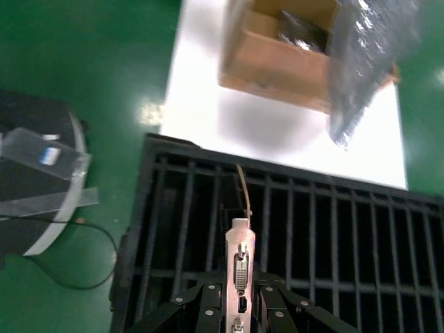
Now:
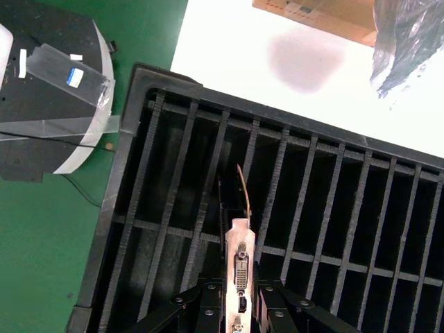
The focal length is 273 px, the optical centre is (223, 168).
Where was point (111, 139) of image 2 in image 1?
[83, 212]
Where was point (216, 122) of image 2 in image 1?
[211, 176]
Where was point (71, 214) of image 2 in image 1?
[37, 302]
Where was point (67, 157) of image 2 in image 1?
[39, 236]
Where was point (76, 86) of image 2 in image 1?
[50, 164]
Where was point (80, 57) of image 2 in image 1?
[54, 136]
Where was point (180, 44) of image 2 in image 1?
[166, 118]
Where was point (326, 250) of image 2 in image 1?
[318, 276]
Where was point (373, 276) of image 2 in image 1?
[361, 294]
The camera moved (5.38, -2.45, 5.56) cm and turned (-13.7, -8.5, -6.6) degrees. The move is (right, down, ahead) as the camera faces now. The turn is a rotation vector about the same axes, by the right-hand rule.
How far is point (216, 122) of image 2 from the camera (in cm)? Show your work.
Match in image 1: (211, 176)
Lens distortion: small
Corrected for the turn = (211, 176) rotated by (13.7, 8.5, 6.6) degrees = (255, 111)
Parallax in x = 255 − 216 = 39 px
Pixels from centre = 255 − 223 = 32 px
Depth = (focal length × move right − pixels from centre × move ahead) ÷ parallax = (273 × 5.38 − 32 × 5.56) ÷ 39 = (1468.74 − 177.92) ÷ 39 = 1290.82 ÷ 39 = 33.1 cm
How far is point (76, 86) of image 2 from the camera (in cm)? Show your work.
Match in image 1: (50, 164)
Lens distortion: small
Corrected for the turn = (50, 164) rotated by (13.7, 8.5, 6.6) degrees = (102, 83)
Parallax in x = 102 − 76 = 26 px
Pixels from centre = 102 − 223 = -121 px
Depth = (focal length × move right − pixels from centre × move ahead) ÷ parallax = (273 × 5.38 − (-121) × 5.56) ÷ 26 = (1468.74 − (-672.76)) ÷ 26 = 2141.5 ÷ 26 = 82.4 cm
